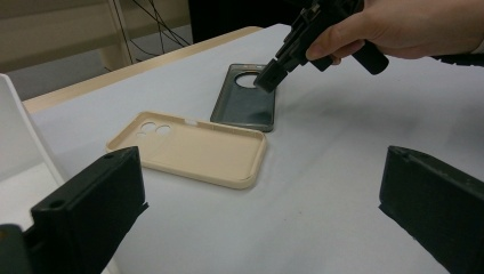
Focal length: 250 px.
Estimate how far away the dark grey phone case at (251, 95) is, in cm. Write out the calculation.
True span ≈ 8.2 cm
Edges: (221, 90), (274, 100)
Apparent span = √((274 - 221)² + (100 - 90)²) = 54 px
Depth = focal length · true span / apparent span = 250 · 8.2 / 54 = 38.0 cm
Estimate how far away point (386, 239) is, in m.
0.20
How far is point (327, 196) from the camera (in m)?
0.23
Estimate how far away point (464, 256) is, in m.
0.06
